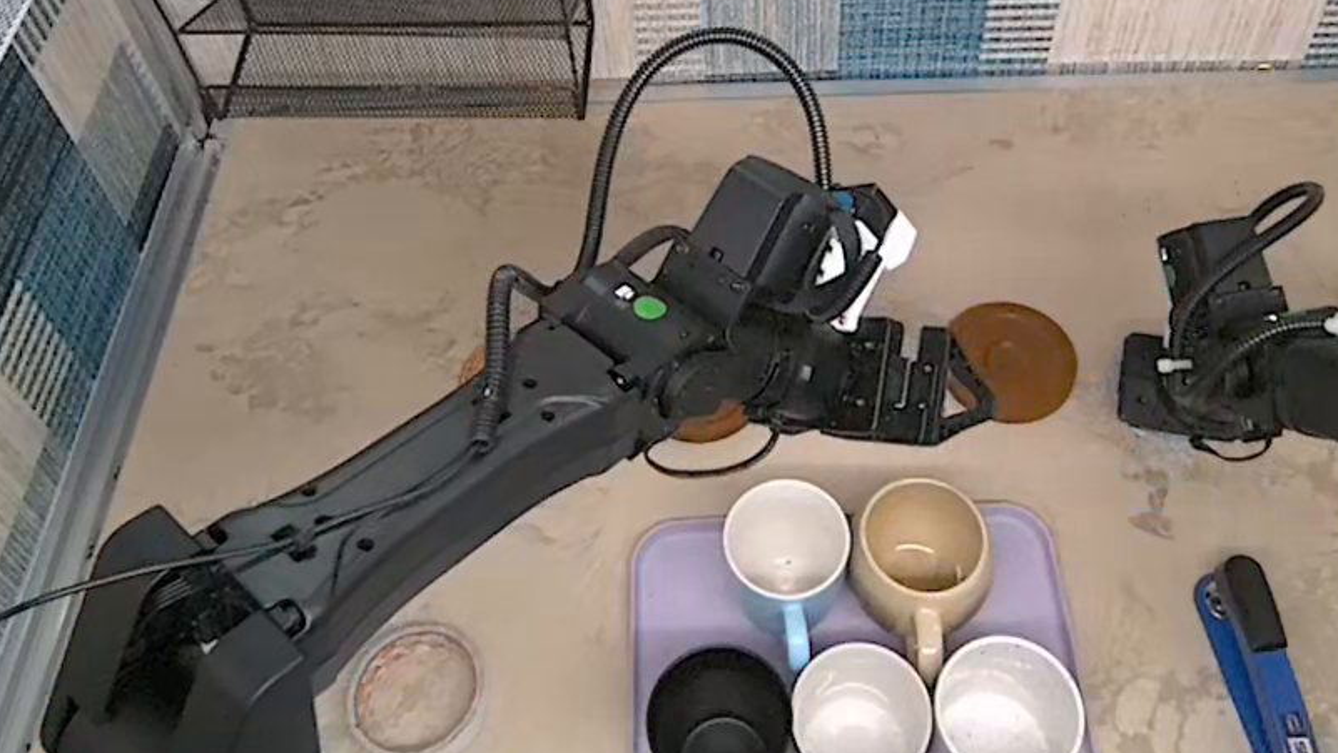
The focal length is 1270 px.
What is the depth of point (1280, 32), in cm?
123.3
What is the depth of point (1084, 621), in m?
0.896
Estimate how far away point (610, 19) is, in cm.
119.9
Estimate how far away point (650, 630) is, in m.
0.894
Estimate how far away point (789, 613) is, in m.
0.806
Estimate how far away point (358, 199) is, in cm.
115.5
